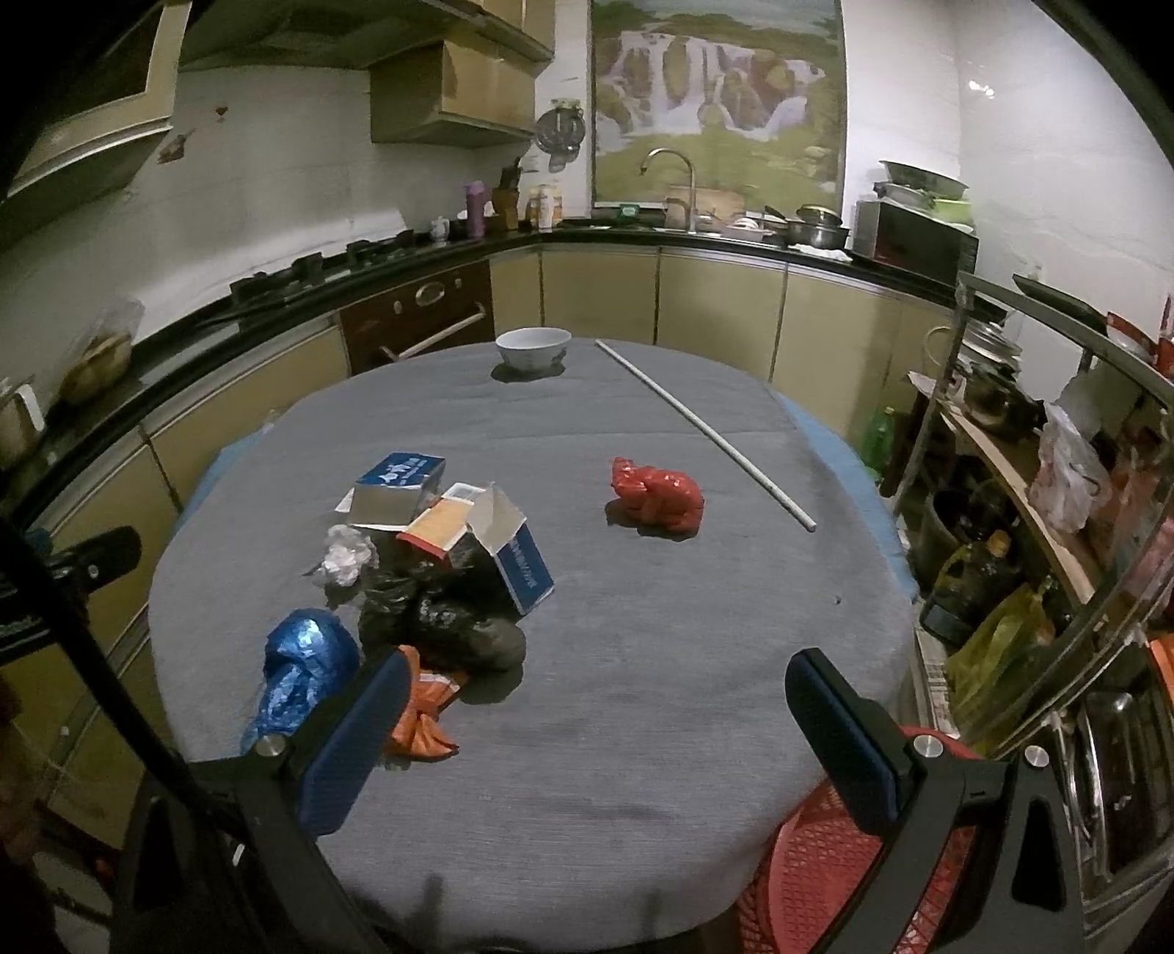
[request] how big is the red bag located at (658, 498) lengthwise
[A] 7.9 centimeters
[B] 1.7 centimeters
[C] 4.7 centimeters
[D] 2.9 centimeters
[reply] [A] 7.9 centimeters
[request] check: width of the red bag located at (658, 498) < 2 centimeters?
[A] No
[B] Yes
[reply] [A] No
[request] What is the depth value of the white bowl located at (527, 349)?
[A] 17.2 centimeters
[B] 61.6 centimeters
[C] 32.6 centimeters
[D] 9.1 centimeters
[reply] [B] 61.6 centimeters
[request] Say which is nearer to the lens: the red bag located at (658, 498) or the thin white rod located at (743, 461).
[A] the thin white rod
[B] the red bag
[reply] [B] the red bag
